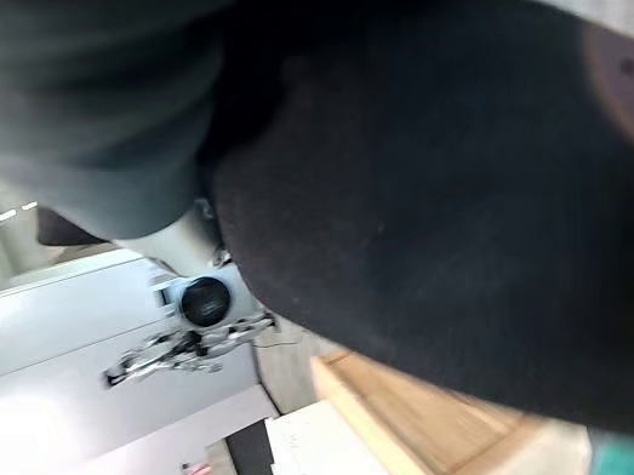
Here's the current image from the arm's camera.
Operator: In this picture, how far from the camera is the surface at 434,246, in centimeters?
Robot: 7.2
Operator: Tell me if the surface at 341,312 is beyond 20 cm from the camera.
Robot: No.
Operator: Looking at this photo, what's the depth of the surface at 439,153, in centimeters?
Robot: 7.4
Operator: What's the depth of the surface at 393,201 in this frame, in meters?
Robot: 0.075
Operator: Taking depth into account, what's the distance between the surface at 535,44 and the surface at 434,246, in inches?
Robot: 1.7
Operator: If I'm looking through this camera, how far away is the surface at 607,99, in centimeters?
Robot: 7.0
